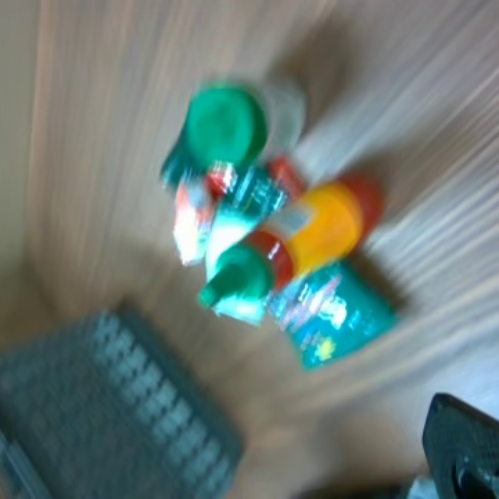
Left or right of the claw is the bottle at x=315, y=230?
right
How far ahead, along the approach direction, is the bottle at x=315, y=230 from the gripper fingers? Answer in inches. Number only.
8.5
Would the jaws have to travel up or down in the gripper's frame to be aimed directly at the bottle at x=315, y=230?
down
